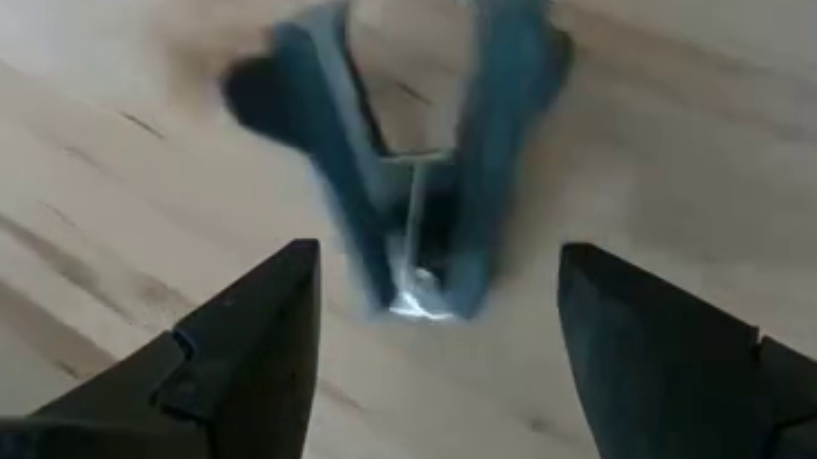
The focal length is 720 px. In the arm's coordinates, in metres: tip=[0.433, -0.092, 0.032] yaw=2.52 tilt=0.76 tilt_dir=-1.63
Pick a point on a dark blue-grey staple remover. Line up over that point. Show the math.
Dark blue-grey staple remover: pixel (495, 128)
Where the gripper would land: (484, 295)
Error right in the image: about 0.005 m
Error up in the image: about 0.027 m
Image right, in the arm's axes = (cos(yaw), sin(yaw)) = (cos(2.52), sin(2.52)) = (-0.813, 0.582)
Image up, in the arm's axes = (-sin(yaw), cos(yaw)) = (-0.582, -0.813)
Move = error right * image right + error up * image up = 0.005 * (-0.813, 0.582) + 0.027 * (-0.582, -0.813) = (-0.020, -0.019) m
Target = tip + move = (0.433, -0.092) + (-0.020, -0.019) = (0.413, -0.111) m
Distance to move = sqrt((-0.020)^2 + (-0.019)^2) = 0.028 m
Lined up before the move (within 0.02 m)? 0.028 >= 0.02, so no
